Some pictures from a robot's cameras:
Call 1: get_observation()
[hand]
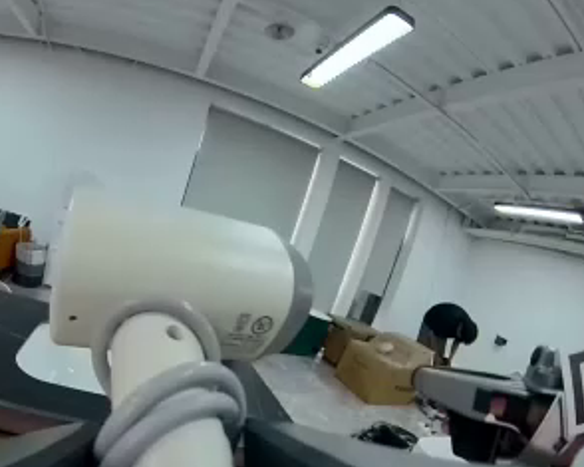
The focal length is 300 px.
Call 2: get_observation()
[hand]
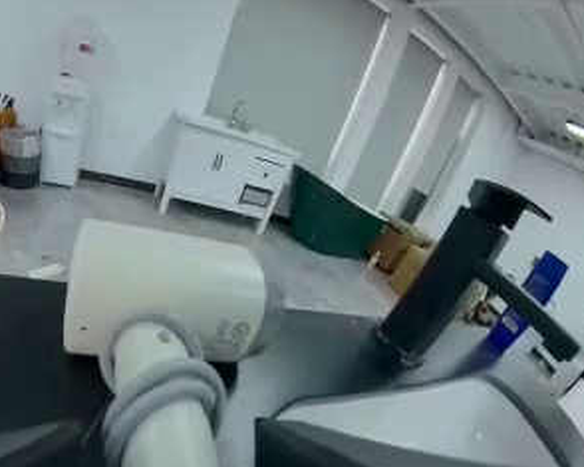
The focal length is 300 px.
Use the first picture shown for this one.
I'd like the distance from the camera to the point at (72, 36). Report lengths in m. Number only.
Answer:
2.35
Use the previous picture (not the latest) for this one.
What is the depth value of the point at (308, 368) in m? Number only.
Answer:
3.15
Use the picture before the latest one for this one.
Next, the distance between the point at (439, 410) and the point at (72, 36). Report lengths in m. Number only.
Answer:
5.84
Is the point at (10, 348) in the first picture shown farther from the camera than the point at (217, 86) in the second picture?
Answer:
no
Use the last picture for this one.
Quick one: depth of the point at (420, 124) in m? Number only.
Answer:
3.78
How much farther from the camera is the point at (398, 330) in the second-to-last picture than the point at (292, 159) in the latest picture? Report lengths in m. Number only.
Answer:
2.27
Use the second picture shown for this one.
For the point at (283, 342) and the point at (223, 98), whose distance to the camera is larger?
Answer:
point at (223, 98)
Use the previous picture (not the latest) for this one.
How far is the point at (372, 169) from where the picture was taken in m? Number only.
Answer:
4.42
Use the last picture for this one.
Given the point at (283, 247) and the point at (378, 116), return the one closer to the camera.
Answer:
point at (283, 247)
